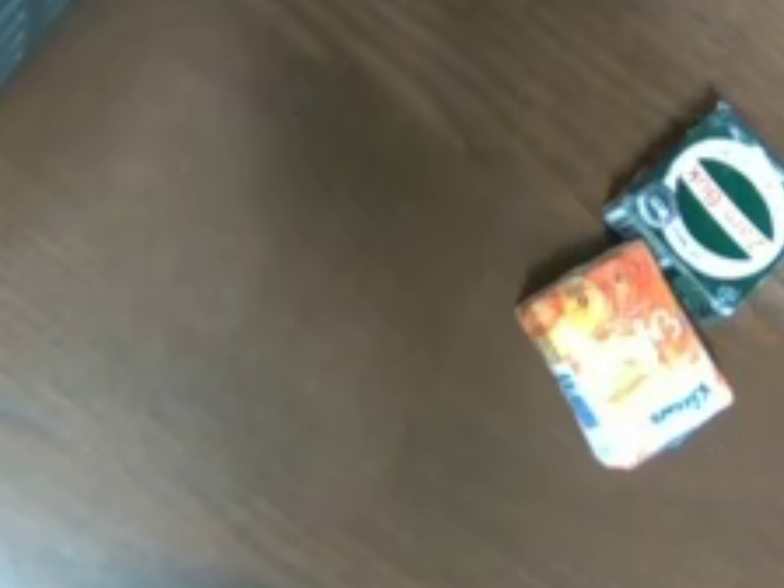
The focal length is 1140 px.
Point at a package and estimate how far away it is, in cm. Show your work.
Pixel: (610, 327)
Endpoints: (576, 269), (674, 443)
Size in the image = sqrt((674 - 576)^2 + (443 - 269)^2) = 200 px
Physical size: about 7.6 cm
Depth = focal length * physical size / size in the image = 1140 * 7.6 / 200 = 43.3 cm
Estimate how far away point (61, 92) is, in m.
0.44
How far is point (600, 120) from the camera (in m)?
0.47
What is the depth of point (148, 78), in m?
0.45
